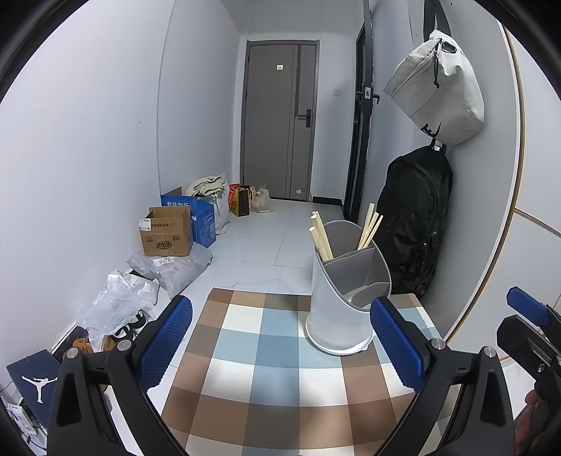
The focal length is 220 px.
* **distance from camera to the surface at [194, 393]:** 210 mm
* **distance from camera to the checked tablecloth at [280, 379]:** 249 mm
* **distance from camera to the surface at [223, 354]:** 278 mm
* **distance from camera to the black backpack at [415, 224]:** 418 mm
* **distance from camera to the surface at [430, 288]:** 485 mm
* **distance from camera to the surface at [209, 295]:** 395 mm
